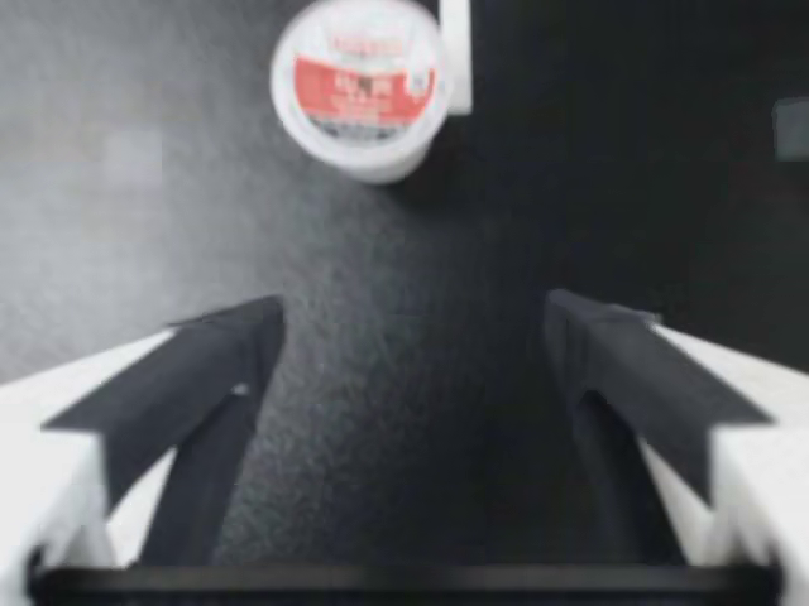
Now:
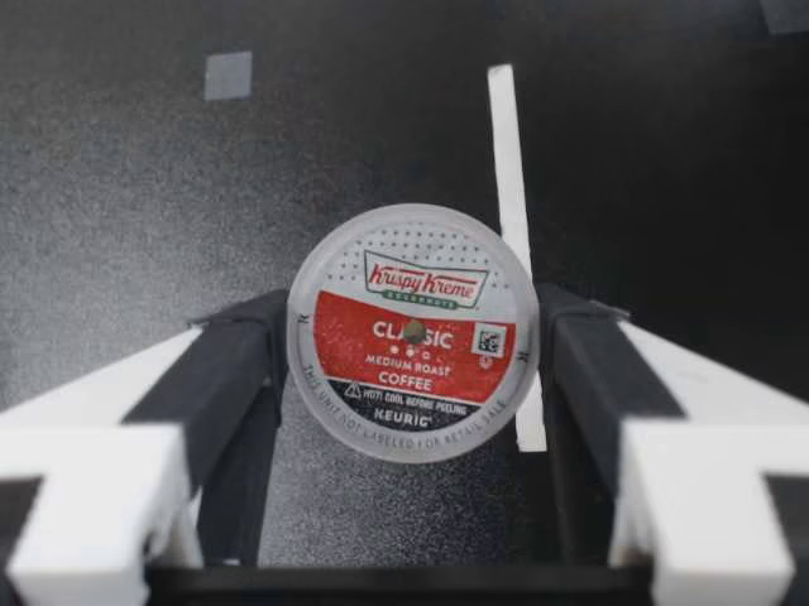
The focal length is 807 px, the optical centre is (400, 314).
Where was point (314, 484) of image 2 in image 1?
[242, 137]
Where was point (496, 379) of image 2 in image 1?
moved
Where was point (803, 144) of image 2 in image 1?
out of view
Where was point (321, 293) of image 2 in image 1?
moved
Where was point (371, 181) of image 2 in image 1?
out of view
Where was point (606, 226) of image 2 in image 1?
out of view
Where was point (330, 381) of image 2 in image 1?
moved
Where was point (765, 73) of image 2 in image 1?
out of view
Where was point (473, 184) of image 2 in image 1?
out of view
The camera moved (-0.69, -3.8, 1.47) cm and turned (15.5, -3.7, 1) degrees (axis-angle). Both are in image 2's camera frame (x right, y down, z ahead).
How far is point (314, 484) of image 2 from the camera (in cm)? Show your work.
Match in image 1: (242, 137)
Lens distortion: small
Corrected for the turn = (242, 137) rotated by (-15.5, 3.7, -1) degrees = (297, 361)
Parallax in y = 361 − 484 = -123 px
Pixels from centre = 361 − 314 = 47 px
Depth = (focal length × move down − pixels from centre × move ahead) / parallax = (807 × (-3.8) − 47 × 1.47) / (-123) = (-3066.6 − 69.09) / (-123) = -3135.69 / (-123) = 25.5 cm
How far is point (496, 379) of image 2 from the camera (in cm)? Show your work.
Match in image 1: it moved, so can't triangulate
Estimated depth ≈ 11.8 cm
